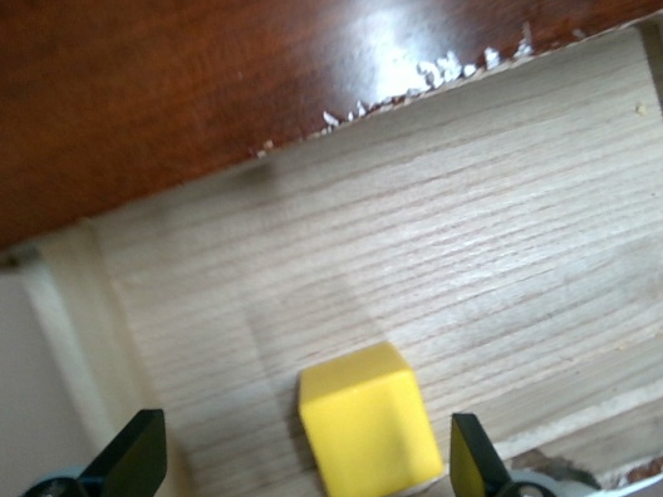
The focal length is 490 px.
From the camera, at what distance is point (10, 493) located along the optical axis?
0.825 ft

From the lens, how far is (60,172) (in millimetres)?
155

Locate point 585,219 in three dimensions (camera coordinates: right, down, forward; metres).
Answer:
(0.135, -0.016, 0.254)

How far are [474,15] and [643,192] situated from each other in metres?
0.162

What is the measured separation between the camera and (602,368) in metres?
0.248

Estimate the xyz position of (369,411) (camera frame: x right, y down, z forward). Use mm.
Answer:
(16, 68, 203)

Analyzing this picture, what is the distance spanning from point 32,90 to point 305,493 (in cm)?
20.4

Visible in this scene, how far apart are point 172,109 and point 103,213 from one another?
4.0 centimetres

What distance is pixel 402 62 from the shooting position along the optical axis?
0.158 m

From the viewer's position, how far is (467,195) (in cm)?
25.0

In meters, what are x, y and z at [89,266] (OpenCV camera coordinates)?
(-0.111, 0.008, 0.225)

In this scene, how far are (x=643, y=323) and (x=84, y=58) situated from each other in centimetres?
28.8

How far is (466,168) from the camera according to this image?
0.249 meters

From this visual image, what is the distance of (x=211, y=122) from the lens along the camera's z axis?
15.6 centimetres

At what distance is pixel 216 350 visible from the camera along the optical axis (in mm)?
246

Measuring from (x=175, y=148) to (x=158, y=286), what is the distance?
0.107 m

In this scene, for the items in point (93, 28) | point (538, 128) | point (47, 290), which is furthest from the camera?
point (538, 128)

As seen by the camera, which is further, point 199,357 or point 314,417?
point 199,357

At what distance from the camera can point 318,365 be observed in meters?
0.247

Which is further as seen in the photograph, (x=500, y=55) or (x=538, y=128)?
(x=538, y=128)

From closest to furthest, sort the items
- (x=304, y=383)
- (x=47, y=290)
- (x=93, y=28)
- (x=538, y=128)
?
(x=93, y=28) < (x=47, y=290) < (x=304, y=383) < (x=538, y=128)

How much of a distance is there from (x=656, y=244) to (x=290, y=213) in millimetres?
197

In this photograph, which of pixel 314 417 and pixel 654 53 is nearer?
pixel 314 417
